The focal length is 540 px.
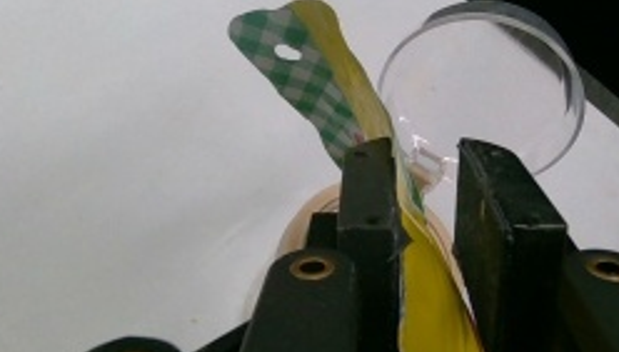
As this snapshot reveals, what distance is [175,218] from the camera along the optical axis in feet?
1.005

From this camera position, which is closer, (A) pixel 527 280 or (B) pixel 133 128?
(A) pixel 527 280

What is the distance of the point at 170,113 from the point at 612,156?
34.5 centimetres

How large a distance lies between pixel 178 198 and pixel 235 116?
2.62 inches

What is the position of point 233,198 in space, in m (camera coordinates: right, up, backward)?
(-0.043, -0.013, -0.321)

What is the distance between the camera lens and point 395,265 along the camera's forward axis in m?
0.078

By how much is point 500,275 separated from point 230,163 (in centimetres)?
26.5

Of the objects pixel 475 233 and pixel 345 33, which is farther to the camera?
pixel 345 33

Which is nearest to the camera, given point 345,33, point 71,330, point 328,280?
point 328,280

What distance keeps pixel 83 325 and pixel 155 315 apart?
3.2 cm

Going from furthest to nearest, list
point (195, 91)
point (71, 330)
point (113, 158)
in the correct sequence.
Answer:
point (195, 91) → point (113, 158) → point (71, 330)

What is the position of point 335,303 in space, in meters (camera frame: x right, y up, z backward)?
(0.003, -0.016, -0.067)

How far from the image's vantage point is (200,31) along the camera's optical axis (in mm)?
369

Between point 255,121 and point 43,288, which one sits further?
point 255,121

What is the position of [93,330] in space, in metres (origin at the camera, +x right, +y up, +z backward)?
(-0.102, -0.074, -0.270)

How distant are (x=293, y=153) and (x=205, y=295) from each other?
0.104 m

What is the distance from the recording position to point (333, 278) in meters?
0.073

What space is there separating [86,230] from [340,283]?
249 mm

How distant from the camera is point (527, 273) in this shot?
0.248 feet

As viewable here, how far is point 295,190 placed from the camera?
0.334 metres

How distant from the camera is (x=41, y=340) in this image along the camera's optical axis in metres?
0.263

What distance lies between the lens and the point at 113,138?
0.318 meters

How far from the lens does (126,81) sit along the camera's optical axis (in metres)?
0.337
